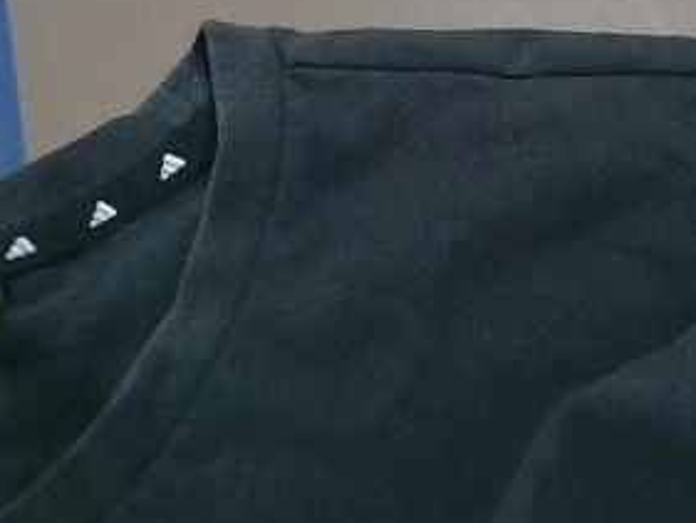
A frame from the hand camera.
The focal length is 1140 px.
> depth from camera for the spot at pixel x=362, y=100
10 in
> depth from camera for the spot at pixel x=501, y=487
9 in
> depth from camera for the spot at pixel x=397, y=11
11 in
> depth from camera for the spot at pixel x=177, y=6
11 in
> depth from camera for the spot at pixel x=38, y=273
10 in
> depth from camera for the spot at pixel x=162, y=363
10 in
